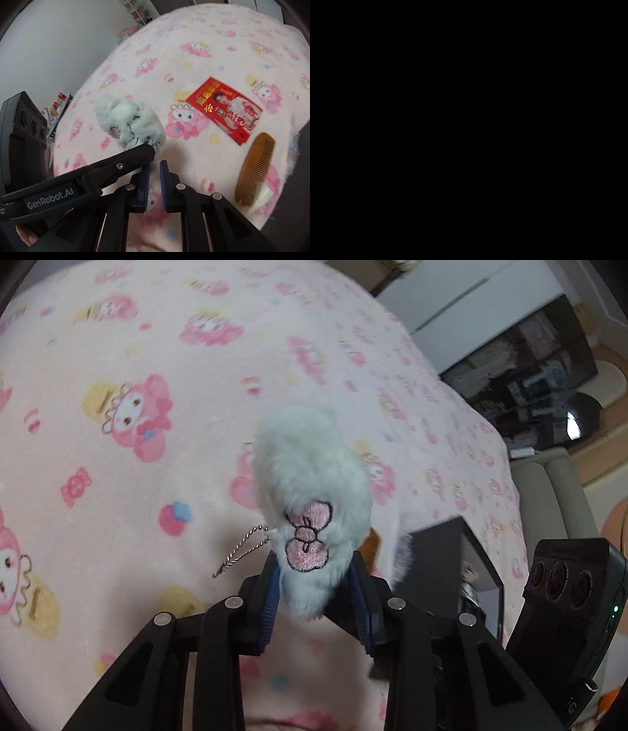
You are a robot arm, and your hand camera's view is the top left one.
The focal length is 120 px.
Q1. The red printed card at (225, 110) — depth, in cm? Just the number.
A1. 18.5

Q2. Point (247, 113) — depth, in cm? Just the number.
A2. 16.5

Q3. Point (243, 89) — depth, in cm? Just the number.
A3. 18.2

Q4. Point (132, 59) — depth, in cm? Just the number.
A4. 40.0

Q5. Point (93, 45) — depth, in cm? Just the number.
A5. 126.3

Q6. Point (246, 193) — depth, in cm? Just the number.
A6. 12.1

